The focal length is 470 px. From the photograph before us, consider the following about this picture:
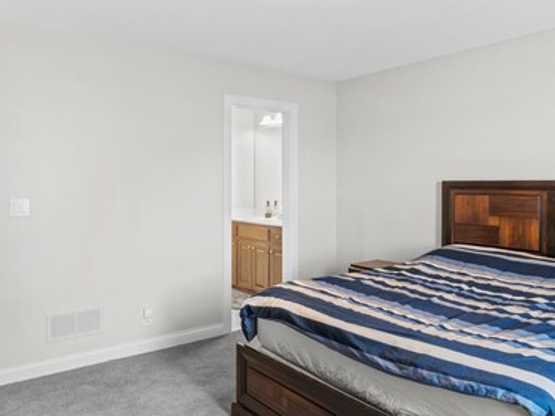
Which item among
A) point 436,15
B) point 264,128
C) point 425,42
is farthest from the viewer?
point 264,128

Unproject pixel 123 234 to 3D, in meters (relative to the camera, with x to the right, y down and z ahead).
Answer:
(-1.22, 0.21, 3.58)

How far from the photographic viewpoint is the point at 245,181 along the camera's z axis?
21.3ft

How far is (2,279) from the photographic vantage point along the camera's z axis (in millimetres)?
3017

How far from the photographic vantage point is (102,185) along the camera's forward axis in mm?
3457

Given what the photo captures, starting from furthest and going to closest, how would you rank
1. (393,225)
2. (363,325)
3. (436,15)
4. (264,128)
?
(264,128) → (393,225) → (436,15) → (363,325)

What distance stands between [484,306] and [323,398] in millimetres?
984

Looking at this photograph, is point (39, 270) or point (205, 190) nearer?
point (39, 270)

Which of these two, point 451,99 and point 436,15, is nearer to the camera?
point 436,15

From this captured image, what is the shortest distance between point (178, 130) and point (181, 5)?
4.01 ft

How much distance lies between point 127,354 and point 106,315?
1.19 feet

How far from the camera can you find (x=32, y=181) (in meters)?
3.12

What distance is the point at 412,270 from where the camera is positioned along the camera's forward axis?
11.1 feet

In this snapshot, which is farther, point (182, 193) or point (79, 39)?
point (182, 193)

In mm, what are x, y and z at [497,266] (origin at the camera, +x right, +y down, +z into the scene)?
(1469, 388, 3365)

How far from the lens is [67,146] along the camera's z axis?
10.7ft

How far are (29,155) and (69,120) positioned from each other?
0.39 meters

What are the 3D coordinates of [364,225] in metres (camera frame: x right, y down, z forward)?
(0.85, 0.17, 4.81)

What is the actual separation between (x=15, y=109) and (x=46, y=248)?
987 millimetres

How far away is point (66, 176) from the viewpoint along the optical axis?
3277mm

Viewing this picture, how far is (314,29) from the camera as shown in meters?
3.34

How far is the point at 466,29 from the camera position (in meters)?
3.46

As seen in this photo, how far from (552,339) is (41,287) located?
2999mm
